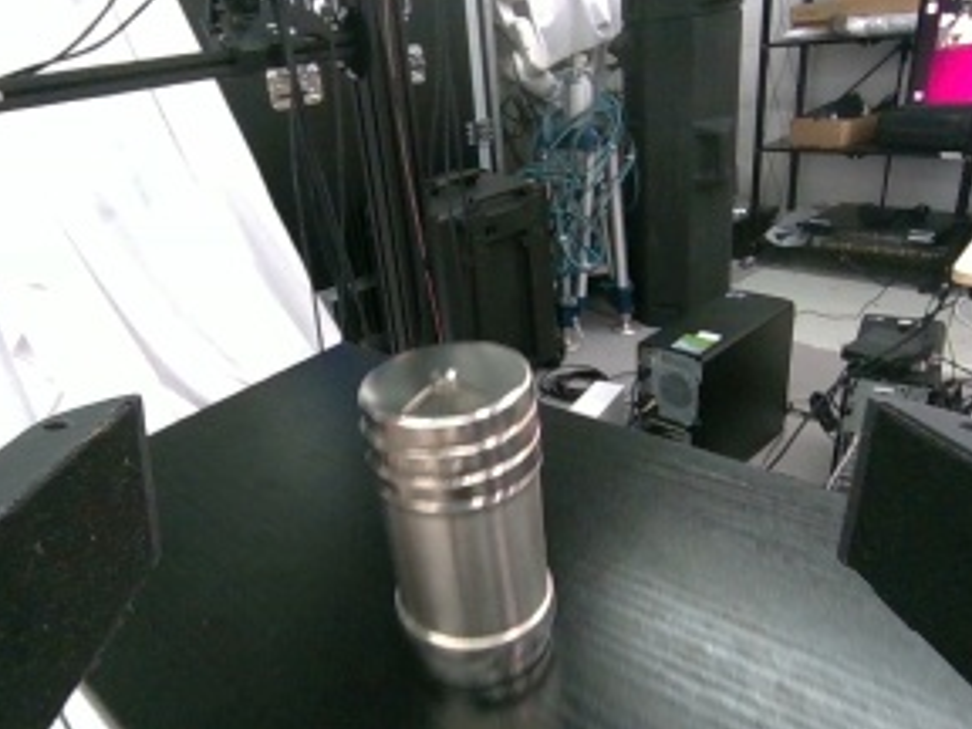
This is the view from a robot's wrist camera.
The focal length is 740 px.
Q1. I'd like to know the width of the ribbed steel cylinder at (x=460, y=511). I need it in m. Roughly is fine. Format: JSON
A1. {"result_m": 0.04}

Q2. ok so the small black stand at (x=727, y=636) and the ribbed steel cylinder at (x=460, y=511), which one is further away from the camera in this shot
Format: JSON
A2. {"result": "small black stand"}

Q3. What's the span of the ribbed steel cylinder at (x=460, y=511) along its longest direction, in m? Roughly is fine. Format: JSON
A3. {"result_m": 0.09}

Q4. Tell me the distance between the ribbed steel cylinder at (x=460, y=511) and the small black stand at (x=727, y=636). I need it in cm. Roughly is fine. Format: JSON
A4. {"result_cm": 9}

